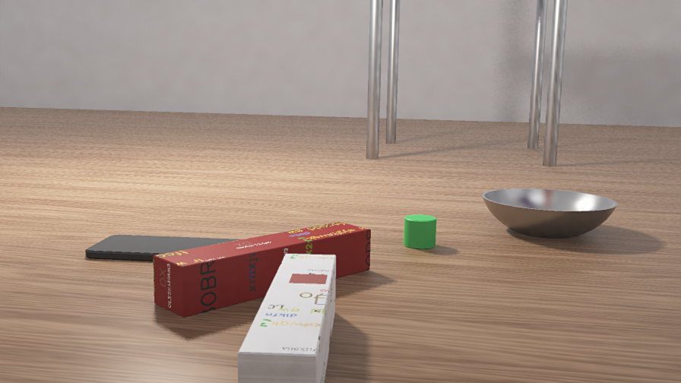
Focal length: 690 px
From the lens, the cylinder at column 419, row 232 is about 726 millimeters away.
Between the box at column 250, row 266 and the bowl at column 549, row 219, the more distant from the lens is the bowl.
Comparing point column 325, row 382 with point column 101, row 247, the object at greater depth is point column 101, row 247.
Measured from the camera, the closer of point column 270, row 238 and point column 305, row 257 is point column 305, row 257.
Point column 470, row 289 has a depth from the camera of 595 millimeters.
